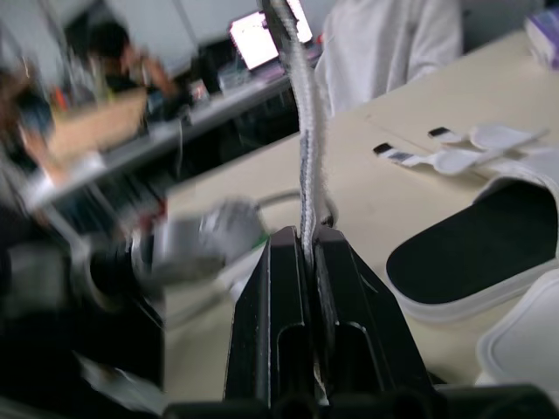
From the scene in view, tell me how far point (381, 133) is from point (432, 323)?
0.35m

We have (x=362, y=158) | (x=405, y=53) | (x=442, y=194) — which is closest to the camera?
(x=442, y=194)

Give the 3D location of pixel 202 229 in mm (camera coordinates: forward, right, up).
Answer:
(292, -69, -16)

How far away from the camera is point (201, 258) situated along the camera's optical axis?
0.29 metres

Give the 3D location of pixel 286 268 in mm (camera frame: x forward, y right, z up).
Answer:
(72, 1, -12)

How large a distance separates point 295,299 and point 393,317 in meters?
0.02

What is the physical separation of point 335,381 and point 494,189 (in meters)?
0.32

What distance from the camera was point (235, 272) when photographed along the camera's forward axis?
25.0 centimetres

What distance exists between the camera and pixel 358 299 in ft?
0.21

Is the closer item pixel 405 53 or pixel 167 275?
pixel 167 275

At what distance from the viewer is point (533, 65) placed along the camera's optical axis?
0.55m

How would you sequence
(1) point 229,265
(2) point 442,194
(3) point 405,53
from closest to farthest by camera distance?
(1) point 229,265
(2) point 442,194
(3) point 405,53

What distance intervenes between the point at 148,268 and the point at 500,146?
0.39 meters

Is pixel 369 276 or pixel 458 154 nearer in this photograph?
pixel 369 276

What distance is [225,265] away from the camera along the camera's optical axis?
0.925 ft

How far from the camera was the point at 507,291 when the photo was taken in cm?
24.5

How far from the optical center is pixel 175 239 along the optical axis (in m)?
0.29

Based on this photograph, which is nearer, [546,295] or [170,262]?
[546,295]

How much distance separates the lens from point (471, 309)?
248mm

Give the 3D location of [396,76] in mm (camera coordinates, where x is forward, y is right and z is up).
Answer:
(864, 292, 344)

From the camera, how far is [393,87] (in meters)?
0.88

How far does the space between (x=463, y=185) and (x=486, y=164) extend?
0.03 metres

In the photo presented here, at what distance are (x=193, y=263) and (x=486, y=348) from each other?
0.22 meters
